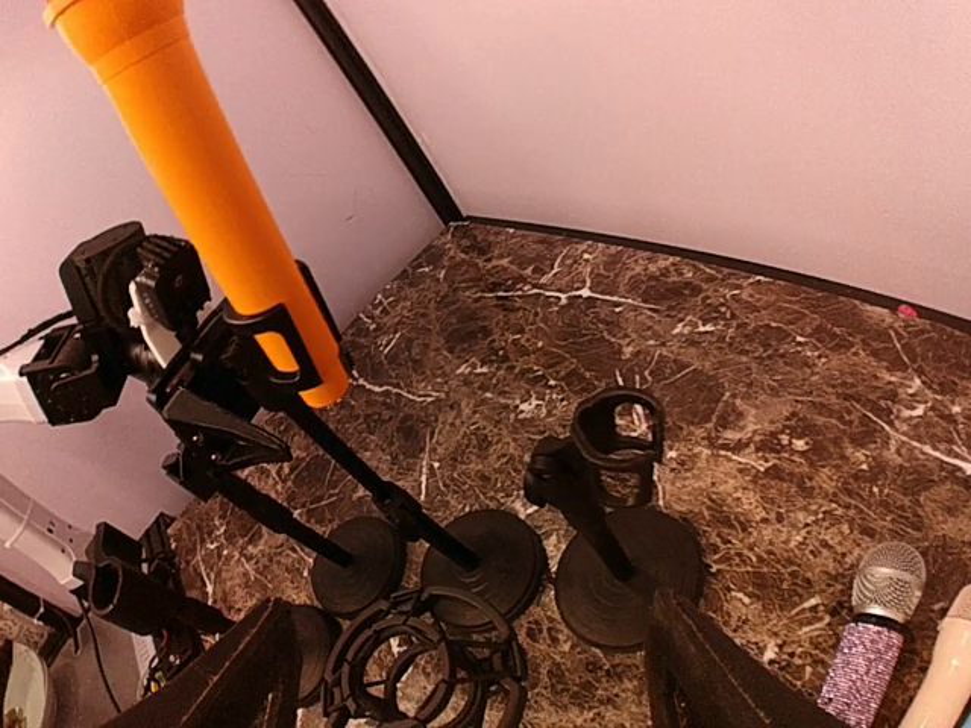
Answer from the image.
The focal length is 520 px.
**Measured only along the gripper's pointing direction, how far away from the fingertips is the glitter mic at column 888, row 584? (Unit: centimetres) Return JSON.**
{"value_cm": 8}

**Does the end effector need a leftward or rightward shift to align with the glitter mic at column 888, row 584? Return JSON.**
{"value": "right"}

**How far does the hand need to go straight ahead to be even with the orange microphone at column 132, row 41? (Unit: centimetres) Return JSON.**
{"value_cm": 9}

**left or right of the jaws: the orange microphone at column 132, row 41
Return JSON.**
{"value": "left"}

